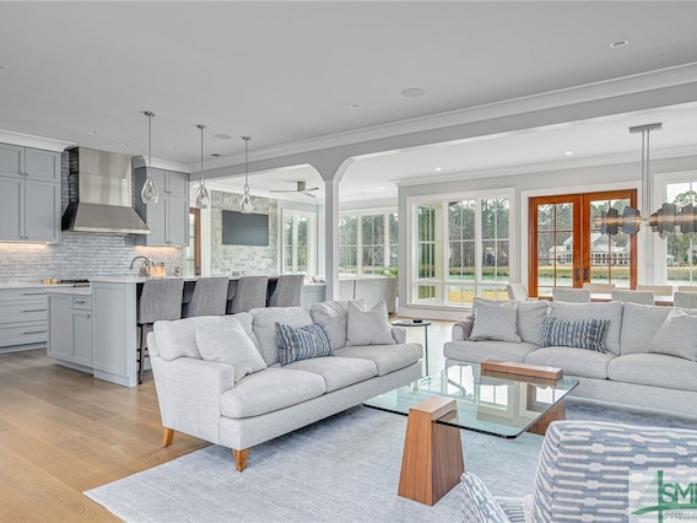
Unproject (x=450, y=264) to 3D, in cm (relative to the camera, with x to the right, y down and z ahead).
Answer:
(203, 6, 969)

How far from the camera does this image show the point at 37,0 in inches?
123

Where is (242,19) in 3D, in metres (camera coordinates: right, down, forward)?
(-0.70, -1.61, 3.30)

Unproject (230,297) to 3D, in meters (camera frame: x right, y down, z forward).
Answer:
(-1.38, 0.42, 5.81)

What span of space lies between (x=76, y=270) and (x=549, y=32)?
7.03 m

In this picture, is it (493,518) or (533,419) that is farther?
(533,419)

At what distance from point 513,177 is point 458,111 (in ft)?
12.8

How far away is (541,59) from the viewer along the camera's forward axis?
3.91 meters

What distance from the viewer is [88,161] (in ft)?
24.0

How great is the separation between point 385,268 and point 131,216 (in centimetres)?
603

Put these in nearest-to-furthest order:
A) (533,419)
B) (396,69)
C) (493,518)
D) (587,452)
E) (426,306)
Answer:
(587,452)
(493,518)
(533,419)
(396,69)
(426,306)

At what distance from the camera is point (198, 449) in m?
3.15

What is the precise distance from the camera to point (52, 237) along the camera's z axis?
7.04 m

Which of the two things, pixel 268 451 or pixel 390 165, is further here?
pixel 390 165

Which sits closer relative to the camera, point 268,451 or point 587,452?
point 587,452

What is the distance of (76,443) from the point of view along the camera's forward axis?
3281 mm

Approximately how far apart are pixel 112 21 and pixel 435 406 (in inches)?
127

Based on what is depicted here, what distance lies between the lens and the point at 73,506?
244 centimetres

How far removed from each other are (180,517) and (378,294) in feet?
27.3

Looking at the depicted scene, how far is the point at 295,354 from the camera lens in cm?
370

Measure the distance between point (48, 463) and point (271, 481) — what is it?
140 cm

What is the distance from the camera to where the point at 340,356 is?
13.0 feet

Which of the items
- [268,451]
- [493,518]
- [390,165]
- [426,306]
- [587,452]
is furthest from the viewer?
[426,306]
